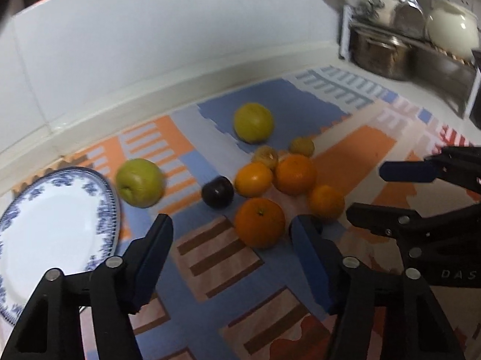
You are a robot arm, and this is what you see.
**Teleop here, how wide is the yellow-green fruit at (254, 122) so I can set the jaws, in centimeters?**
About 5.0 centimeters

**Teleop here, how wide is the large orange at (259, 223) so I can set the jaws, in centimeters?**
About 4.1 centimeters

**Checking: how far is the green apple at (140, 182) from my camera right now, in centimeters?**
About 19.5 centimeters

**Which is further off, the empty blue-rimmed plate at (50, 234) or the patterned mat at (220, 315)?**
The empty blue-rimmed plate

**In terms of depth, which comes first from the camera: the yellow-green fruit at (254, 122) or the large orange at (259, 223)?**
The large orange

